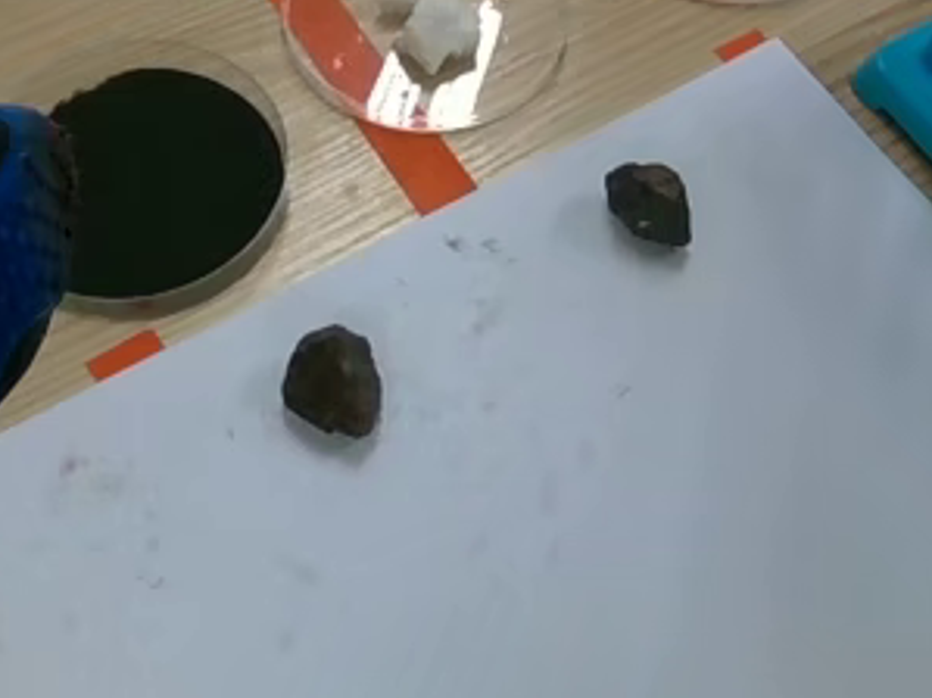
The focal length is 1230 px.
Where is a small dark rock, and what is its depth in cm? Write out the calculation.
Position in the image: (328, 387)
Edges: (322, 427), (353, 332)
Apparent span = sqrt((353 - 322)^2 + (427 - 332)^2) = 100 px
Real span: about 2.5 cm
Depth = focal length * real span / apparent span = 1230 * 2.5 / 100 = 30.8 cm
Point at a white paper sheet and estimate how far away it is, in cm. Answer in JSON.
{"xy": [740, 571], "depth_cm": 31.2}
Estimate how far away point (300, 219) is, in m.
0.359
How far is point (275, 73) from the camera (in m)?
0.387
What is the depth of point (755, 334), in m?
0.349
